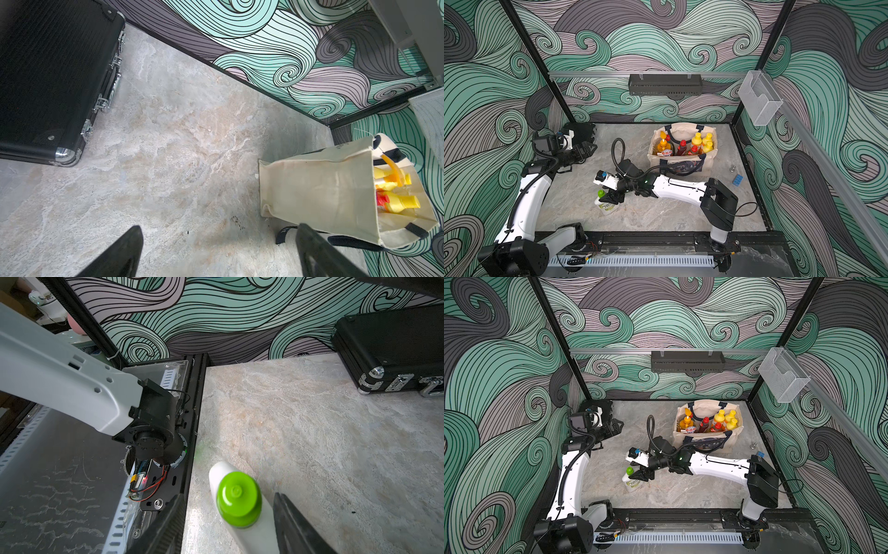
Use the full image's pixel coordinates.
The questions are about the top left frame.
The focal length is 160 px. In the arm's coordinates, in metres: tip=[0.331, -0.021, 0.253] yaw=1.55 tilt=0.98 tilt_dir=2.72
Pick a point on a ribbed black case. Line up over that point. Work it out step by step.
Ribbed black case: pixel (48, 71)
Where the gripper would land: (153, 218)
Offset right in the picture ≈ -0.186 m
Offset up in the picture ≈ 0.189 m
Picture right, in the arm's axes = (cos(yaw), sin(yaw)) = (cos(1.55), sin(1.55)) = (0.021, 1.000)
Picture up, in the arm's axes = (-sin(yaw), cos(yaw)) = (-1.000, 0.021)
Move = offset right × picture right + offset up × picture up = -0.186 × (0.021, 1.000) + 0.189 × (-1.000, 0.021) = (-0.193, -0.182) m
New position = tip + move = (0.331, -0.021) + (-0.193, -0.182) = (0.138, -0.203) m
Length of the move = √((-0.193)² + (-0.182)²) = 0.265 m
Lined up to begin with (within 0.02 m)? 0.265 ≥ 0.02, so no
